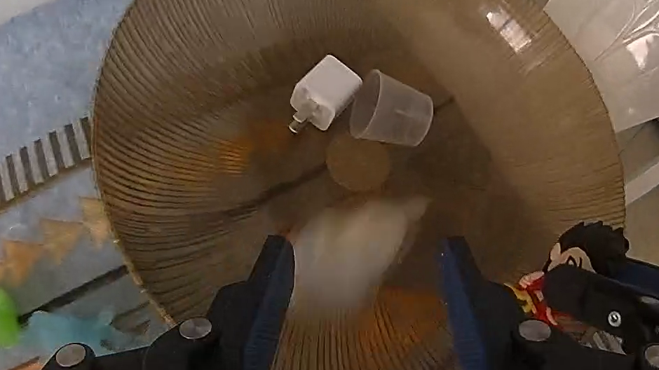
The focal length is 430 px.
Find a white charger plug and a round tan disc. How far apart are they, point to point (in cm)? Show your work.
White charger plug: pixel (323, 93), depth ~ 22.6 cm
Round tan disc: pixel (359, 163), depth ~ 24.4 cm
Gap in the image plane ~ 4.2 cm
Depth gap = 24.4 - 22.6 = 1.8 cm
Straight-line distance = sqrt(gap in the image plane**2 + depth gap**2) = sqrt(4.2**2 + 1.8**2) = 4.6 cm
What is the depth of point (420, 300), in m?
0.21
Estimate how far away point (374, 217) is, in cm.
23.2
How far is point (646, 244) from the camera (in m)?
1.31
